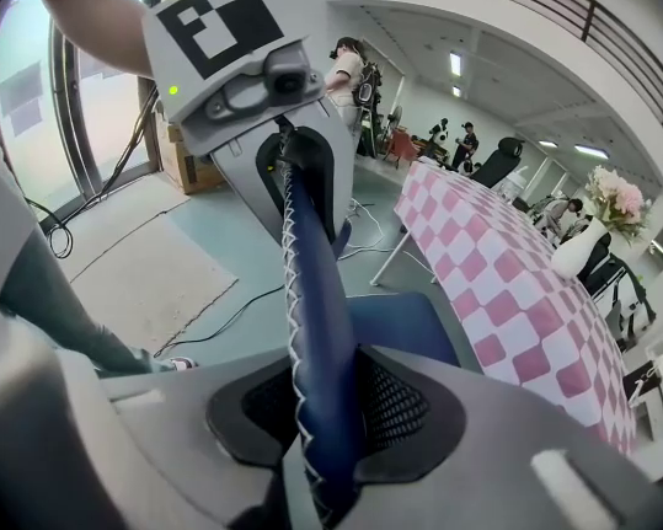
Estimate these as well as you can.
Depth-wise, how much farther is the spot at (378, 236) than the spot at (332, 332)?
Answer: about 143.6 cm
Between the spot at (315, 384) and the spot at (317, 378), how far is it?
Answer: about 0.3 cm
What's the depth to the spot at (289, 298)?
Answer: about 9.9 cm
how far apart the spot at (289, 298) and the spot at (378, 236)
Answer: about 151.1 cm
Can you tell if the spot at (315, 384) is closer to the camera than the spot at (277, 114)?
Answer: yes
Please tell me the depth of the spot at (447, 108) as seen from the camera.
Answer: about 380.9 cm
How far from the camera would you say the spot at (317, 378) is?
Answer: about 7.4 cm
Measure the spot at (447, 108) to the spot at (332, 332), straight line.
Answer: about 679.2 cm
